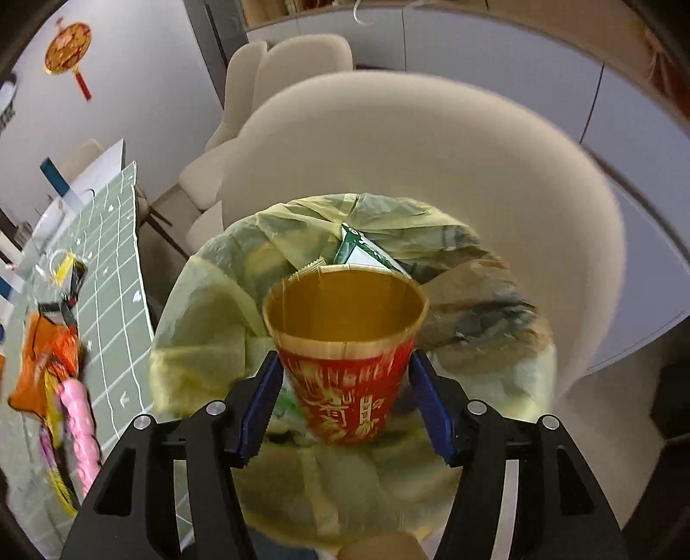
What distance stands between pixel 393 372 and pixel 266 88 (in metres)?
0.818

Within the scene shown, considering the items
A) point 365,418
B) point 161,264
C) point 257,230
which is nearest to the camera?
point 365,418

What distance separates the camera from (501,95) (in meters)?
0.342

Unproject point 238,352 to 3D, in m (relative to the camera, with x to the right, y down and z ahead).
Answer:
(-0.074, 0.043, 0.170)

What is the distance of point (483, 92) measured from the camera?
0.123 m

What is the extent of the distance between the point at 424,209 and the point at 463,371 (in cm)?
11.2

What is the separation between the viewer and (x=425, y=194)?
0.573ft

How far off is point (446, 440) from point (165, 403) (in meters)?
0.118

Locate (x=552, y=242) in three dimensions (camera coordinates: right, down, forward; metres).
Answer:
(0.131, -0.030, 0.130)

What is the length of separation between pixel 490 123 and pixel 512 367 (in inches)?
5.67

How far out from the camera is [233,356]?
6.43 inches

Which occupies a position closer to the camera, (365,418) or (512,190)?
(365,418)

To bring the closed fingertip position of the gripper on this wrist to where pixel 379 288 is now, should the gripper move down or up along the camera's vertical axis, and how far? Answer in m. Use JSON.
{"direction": "up", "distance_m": 0.037}

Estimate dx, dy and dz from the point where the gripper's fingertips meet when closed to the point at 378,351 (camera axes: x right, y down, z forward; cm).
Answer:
(1.0, -1.6, -4.4)

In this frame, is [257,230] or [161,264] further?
[161,264]

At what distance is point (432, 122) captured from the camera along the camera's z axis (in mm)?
143

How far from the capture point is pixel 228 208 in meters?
0.248

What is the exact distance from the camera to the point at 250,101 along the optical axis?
32.39 inches

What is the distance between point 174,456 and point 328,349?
6.4 cm

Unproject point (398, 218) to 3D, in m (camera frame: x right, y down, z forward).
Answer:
(0.039, -0.052, 0.187)

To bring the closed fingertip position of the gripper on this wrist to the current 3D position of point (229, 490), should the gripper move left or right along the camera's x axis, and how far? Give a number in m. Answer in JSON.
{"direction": "left", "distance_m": 0.028}

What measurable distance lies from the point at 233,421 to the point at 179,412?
5.3 centimetres

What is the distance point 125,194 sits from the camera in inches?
13.51

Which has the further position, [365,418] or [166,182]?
[166,182]

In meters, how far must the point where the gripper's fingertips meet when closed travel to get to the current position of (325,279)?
0.043

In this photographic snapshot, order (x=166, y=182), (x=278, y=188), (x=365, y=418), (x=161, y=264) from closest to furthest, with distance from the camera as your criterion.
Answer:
(x=365, y=418) < (x=278, y=188) < (x=161, y=264) < (x=166, y=182)

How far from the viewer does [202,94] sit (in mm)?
1321
